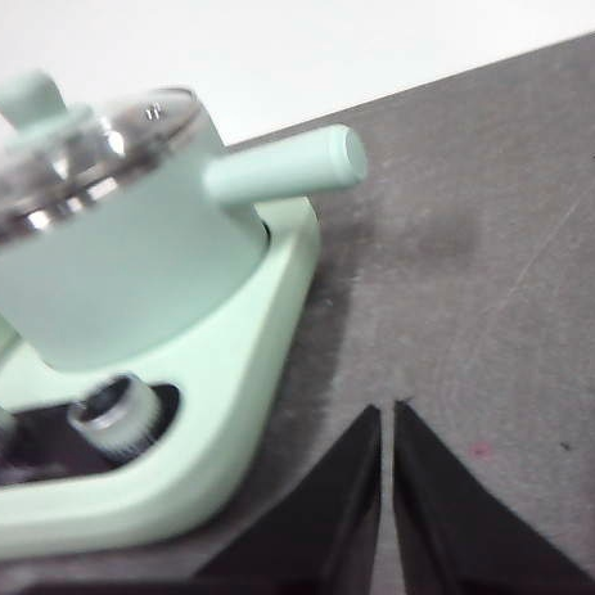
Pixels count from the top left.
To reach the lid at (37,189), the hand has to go left.
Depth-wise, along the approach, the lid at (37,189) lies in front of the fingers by 15.9 centimeters.
